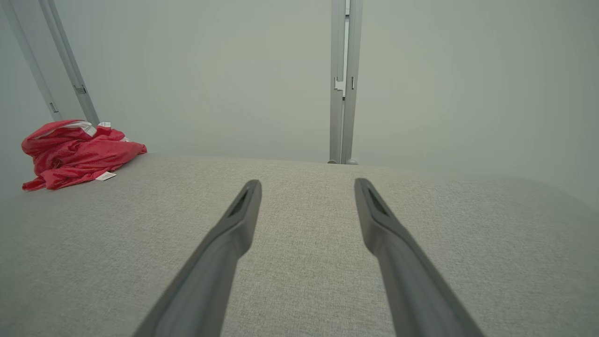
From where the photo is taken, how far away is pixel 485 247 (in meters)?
0.26

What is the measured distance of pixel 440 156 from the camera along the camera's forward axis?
705 mm

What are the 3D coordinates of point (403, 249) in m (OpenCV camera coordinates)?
(0.032, 0.025, 0.070)

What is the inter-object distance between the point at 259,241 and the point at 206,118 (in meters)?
0.68

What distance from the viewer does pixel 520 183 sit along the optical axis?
1.318 feet

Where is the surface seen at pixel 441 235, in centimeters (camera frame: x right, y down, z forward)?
(17.5, 8.3, 28.1)

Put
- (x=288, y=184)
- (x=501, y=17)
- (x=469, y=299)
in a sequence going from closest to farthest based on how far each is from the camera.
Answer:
(x=469, y=299), (x=288, y=184), (x=501, y=17)

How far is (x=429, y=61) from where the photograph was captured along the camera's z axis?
603 millimetres

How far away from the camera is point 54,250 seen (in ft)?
0.92

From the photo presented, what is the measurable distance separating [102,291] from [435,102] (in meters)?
0.78

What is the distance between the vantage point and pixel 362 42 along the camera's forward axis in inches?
24.51

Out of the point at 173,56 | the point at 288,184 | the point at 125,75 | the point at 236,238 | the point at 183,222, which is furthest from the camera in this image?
the point at 125,75

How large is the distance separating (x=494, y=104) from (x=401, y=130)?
24.3cm

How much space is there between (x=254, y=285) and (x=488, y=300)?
0.727 ft

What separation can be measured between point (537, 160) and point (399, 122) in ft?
1.33

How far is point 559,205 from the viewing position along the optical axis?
339 mm

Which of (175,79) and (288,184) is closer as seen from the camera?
(288,184)

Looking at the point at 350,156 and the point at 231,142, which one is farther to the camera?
the point at 231,142

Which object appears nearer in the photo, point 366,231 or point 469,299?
point 366,231

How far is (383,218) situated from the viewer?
8.3 centimetres

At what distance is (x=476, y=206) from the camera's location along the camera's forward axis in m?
0.33

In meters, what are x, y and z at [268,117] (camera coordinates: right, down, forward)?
(-0.102, -0.168, 0.771)

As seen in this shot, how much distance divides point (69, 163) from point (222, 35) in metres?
0.51
